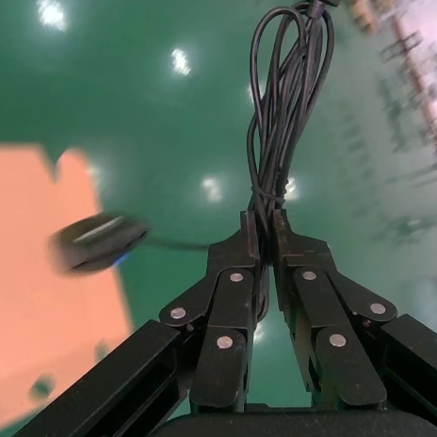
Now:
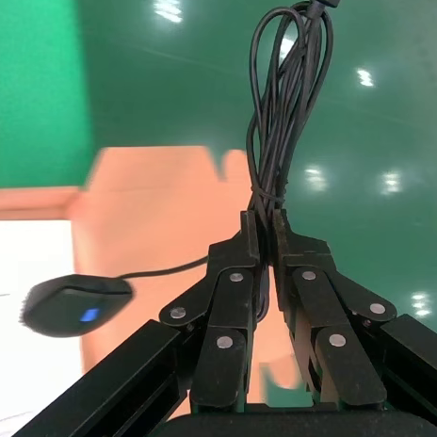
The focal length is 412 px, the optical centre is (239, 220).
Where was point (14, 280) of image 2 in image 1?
out of view
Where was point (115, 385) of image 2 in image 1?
on the gripper
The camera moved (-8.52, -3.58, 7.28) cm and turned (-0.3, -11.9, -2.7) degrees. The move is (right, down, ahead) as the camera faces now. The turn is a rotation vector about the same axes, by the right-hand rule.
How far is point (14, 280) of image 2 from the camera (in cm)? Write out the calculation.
Same point in image 1: out of view, so can't triangulate
Depth by eye: about 40.5 cm
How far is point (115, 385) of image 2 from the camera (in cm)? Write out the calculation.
Same point in image 1: it moves with the camera, so can't triangulate
Depth by eye: about 7.8 cm
